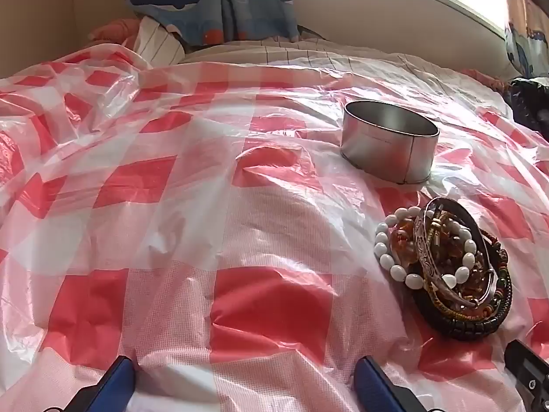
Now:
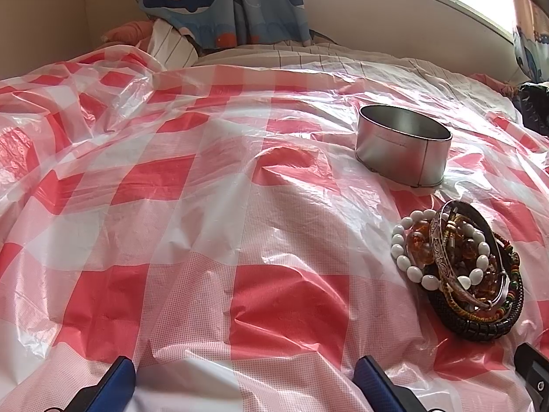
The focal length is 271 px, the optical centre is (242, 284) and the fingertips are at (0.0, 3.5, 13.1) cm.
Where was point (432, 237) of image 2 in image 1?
[415, 235]
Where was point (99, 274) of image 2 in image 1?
[82, 279]
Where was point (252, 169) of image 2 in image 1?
[232, 171]
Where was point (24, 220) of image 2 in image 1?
[9, 226]
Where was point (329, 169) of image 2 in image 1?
[313, 167]
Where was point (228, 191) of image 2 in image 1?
[209, 195]
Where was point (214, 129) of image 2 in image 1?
[196, 129]
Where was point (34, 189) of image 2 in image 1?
[19, 193]
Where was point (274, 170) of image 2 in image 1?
[255, 170]
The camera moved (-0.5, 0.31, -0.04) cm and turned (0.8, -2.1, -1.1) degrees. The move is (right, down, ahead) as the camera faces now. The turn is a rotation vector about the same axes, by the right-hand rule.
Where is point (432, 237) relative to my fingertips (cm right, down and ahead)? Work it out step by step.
In image 1: (415, 235)
Lens distortion: too large to triangulate
Depth ≈ 12.1 cm
Right of the camera ≈ 10.4 cm
Down from the camera ≈ -2.6 cm
From the fingertips = (right, down, depth) - fingertips = (10.4, -2.6, 12.1) - (0.0, 3.5, 13.1) = (10.4, -6.1, -1.0) cm
If I closed now, would that point be between the fingertips? no
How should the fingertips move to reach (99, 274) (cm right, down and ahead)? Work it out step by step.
In image 1: (82, 279)
Lens distortion: too large to triangulate
Depth ≈ 14.4 cm
Right of the camera ≈ -8.4 cm
Down from the camera ≈ -0.6 cm
From the fingertips = (right, down, depth) - fingertips = (-8.4, -0.6, 14.4) - (0.0, 3.5, 13.1) = (-8.4, -4.1, 1.3) cm
If I closed now, would that point be between the fingertips? no
